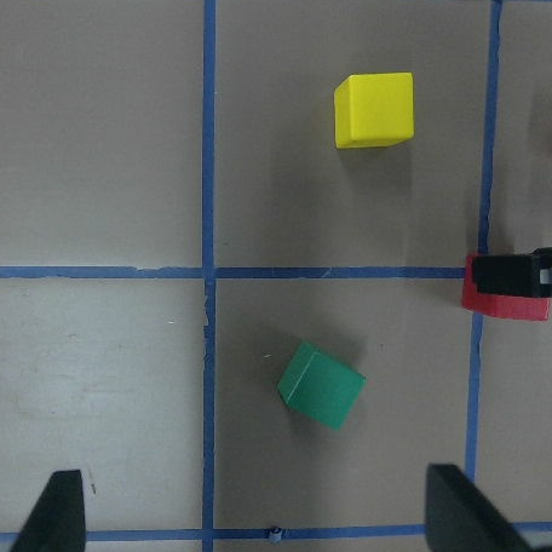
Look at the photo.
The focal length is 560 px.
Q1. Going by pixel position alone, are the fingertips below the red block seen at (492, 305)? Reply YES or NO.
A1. YES.

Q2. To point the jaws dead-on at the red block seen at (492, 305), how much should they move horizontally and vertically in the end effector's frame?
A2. Right by 21.5cm, up by 0.2cm.

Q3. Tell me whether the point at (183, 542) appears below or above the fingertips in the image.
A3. Below.

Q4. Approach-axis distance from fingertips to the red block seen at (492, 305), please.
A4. Approx. 29.6cm.

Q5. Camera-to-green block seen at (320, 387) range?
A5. Approx. 44.9cm.

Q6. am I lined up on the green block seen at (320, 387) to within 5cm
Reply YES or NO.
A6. NO.

